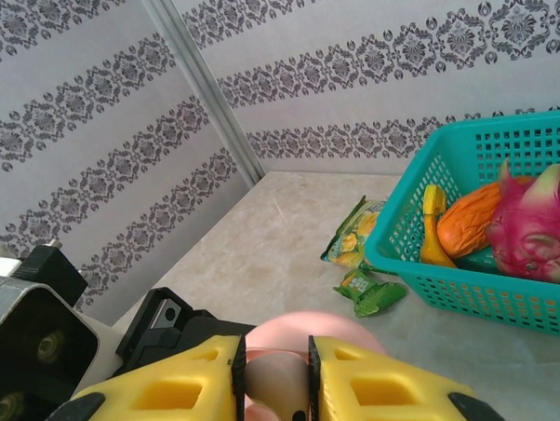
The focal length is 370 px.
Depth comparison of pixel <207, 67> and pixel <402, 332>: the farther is pixel <207, 67>.
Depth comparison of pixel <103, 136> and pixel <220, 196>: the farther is pixel <220, 196>.
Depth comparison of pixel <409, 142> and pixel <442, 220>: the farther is pixel <409, 142>.
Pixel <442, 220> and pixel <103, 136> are 23.2 inches apart.
